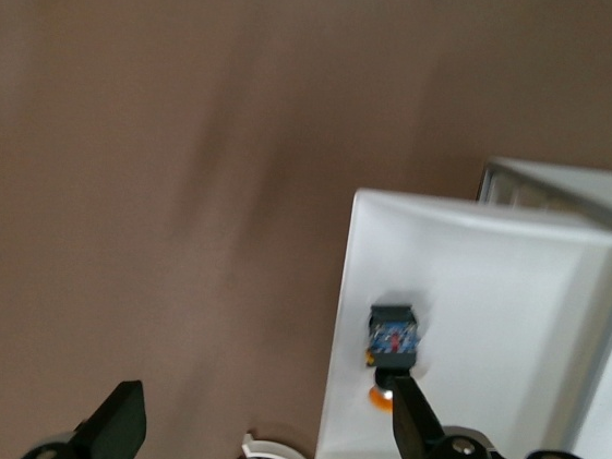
- the spot at (393, 337) further than 13 centimeters from cam
= yes
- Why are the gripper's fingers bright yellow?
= The gripper's fingers are black, not bright yellow.
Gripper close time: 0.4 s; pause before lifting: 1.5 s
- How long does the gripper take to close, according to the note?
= The gripper takes 0.4 s to close.
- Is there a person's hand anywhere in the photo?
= No, there is no person's hand in view.
- From where this photo was taken, how far away is the surface at (167, 230)? Answer in centimeters. Number only.
= 56.9
- Distance from camera to the surface at (0, 142) minus distance to the surface at (529, 432): what is it? Answer in centimeters. Number only.
= 19.4
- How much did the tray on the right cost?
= I can't tell what the tray cost from a photo.
